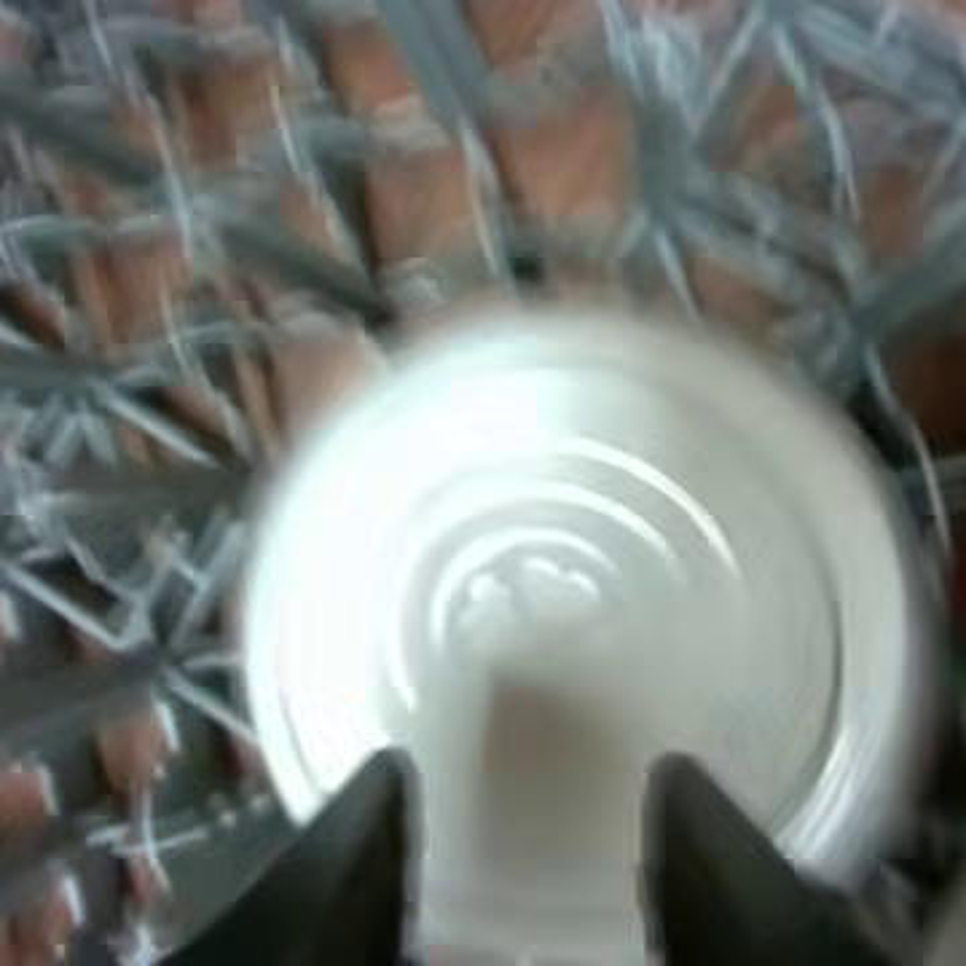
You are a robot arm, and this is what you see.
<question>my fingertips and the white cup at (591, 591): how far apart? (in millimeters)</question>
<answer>33</answer>
